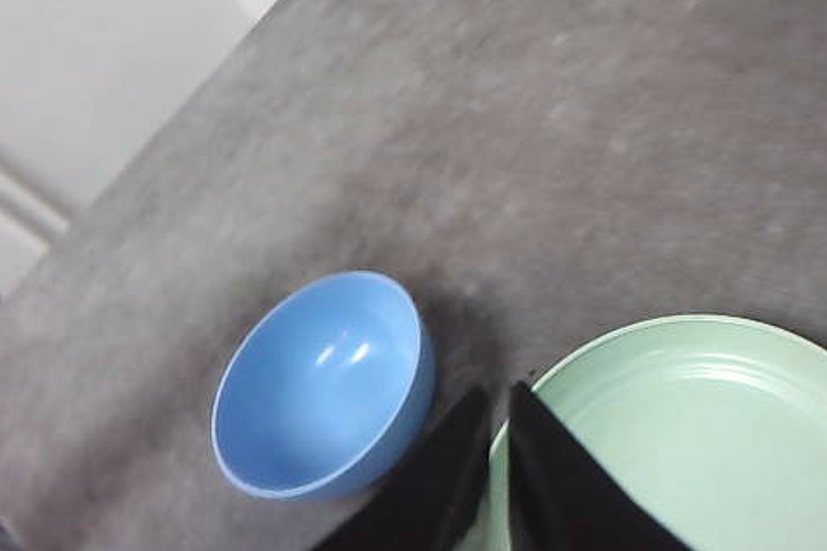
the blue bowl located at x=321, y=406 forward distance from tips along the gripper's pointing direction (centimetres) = 31
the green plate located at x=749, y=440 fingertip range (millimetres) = 272
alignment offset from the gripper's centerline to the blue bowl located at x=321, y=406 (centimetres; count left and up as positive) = [11, -21]
